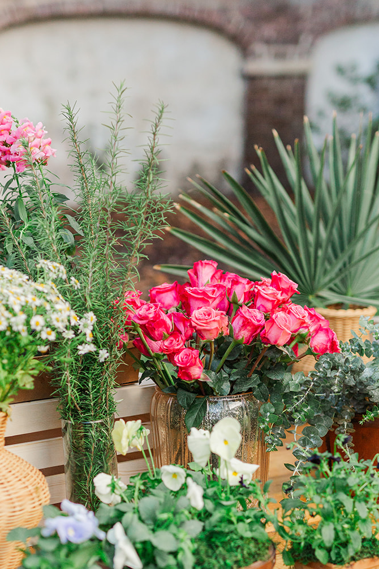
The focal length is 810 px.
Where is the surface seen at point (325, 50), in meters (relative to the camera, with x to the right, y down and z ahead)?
(1.16, -1.98, 6.99)

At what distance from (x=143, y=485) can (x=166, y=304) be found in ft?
1.15

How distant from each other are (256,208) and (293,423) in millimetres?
735

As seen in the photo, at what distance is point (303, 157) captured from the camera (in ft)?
23.0

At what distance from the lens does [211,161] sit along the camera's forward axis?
21.2ft

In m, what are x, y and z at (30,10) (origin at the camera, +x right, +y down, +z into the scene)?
(-1.09, -1.87, 5.65)

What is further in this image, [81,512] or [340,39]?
[340,39]

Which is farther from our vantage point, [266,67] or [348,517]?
[266,67]

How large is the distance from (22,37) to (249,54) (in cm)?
182

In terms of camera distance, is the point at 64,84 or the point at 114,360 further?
the point at 64,84

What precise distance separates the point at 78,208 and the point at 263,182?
2.31 ft

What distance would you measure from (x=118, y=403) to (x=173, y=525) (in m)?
0.49

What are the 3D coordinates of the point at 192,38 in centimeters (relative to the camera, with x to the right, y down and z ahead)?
(2, -188, 632)

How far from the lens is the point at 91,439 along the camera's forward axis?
55.2 inches

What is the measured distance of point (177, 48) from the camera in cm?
624

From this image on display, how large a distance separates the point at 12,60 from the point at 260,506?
16.1ft

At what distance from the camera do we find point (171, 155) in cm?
626

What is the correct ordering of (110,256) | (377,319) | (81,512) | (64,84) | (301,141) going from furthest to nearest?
1. (301,141)
2. (64,84)
3. (377,319)
4. (110,256)
5. (81,512)

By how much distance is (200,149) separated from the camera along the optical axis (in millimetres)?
6399

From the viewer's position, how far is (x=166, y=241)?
234 inches

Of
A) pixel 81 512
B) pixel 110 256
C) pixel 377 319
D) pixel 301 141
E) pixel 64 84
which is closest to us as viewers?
pixel 81 512

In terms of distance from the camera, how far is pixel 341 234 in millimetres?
2172

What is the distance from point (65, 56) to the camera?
5.78m
